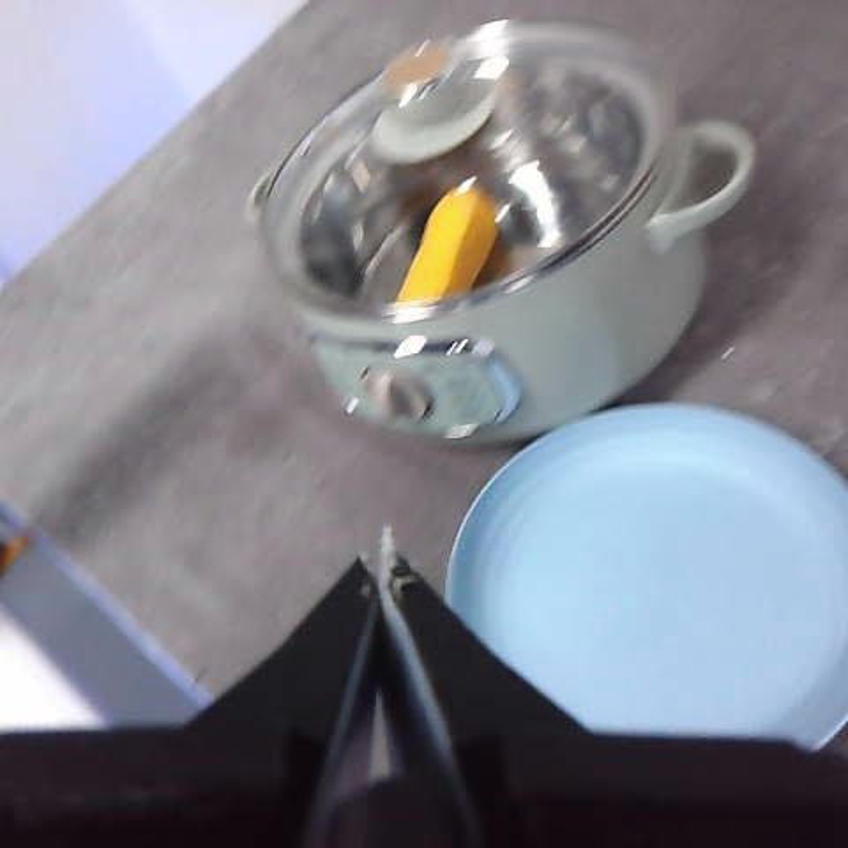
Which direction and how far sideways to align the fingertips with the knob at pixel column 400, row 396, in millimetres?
Right 11 millimetres
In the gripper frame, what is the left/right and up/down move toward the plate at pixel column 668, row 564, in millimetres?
Right 145 millimetres, down 141 millimetres
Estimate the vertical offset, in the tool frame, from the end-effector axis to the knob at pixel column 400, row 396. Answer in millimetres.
Down 70 millimetres
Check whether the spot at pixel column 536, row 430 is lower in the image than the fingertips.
No
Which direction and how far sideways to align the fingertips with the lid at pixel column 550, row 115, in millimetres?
Right 105 millimetres
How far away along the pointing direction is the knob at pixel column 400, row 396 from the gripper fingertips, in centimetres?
29.0 centimetres
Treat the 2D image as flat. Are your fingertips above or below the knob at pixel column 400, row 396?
Below
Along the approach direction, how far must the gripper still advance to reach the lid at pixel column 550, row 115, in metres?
0.415 metres
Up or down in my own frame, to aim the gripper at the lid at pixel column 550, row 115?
Up
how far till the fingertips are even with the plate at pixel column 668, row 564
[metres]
0.234 metres
